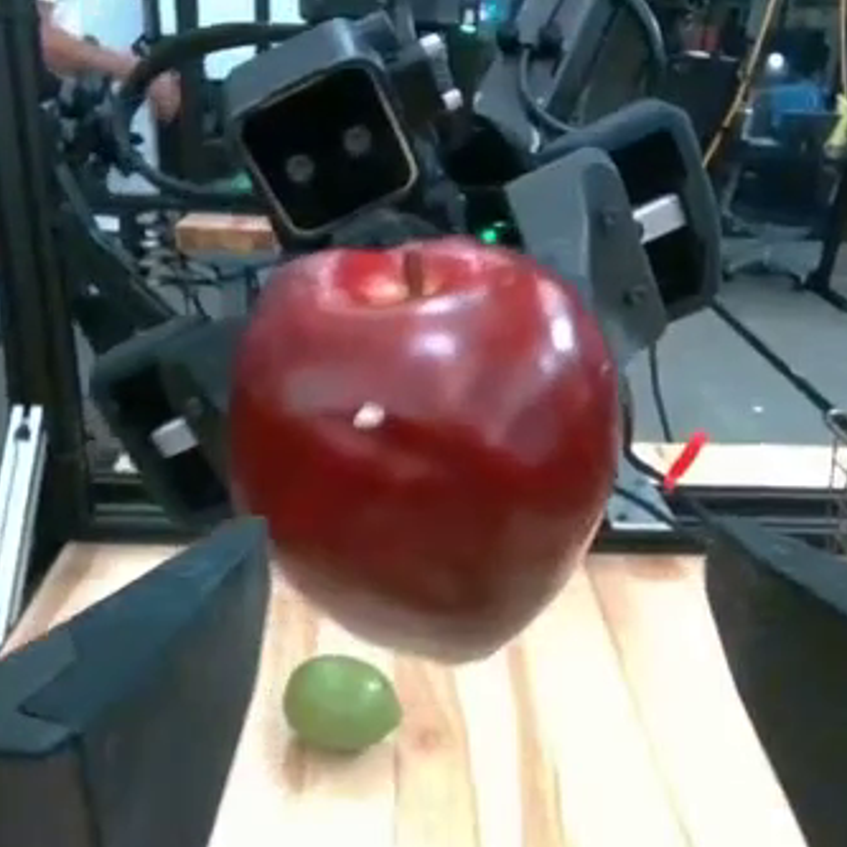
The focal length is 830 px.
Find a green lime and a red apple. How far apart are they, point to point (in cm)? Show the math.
Green lime: pixel (342, 705), depth ~ 41.4 cm
Red apple: pixel (426, 431), depth ~ 14.2 cm
Difference across the image ~ 14.7 cm
Depth difference = 41.4 - 14.2 = 27.2 cm
Total distance = sqrt(difference across the image**2 + depth difference**2) = sqrt(14.7**2 + 27.2**2) = 30.9 cm
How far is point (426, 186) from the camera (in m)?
0.246
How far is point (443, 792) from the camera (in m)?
0.412
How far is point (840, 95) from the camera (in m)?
4.068
